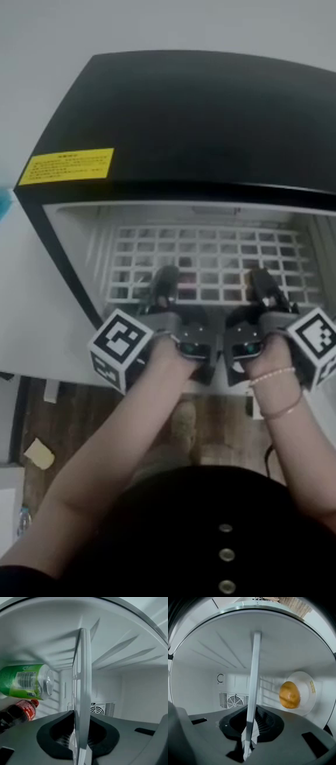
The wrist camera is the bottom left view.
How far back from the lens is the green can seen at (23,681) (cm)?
6.8 cm or so.
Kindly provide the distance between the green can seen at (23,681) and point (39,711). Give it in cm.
Estimated: 19.2 cm.
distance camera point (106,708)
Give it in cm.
Roughly 25.9 cm from the viewpoint.
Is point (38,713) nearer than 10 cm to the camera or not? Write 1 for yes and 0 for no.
0
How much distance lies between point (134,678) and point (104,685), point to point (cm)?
Around 11.9 cm.
